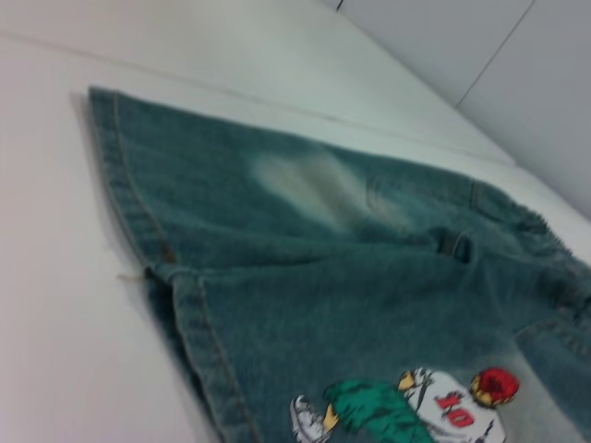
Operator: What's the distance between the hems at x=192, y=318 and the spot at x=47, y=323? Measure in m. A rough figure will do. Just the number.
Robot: 0.06
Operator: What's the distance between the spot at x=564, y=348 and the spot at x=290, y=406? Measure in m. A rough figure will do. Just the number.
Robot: 0.29
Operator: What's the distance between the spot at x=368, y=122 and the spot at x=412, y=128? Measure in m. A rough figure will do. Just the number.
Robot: 0.11
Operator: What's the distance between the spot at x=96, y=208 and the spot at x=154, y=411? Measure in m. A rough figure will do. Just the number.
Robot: 0.13
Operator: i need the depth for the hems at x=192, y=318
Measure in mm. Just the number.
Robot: 263
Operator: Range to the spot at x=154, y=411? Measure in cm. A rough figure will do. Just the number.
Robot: 22
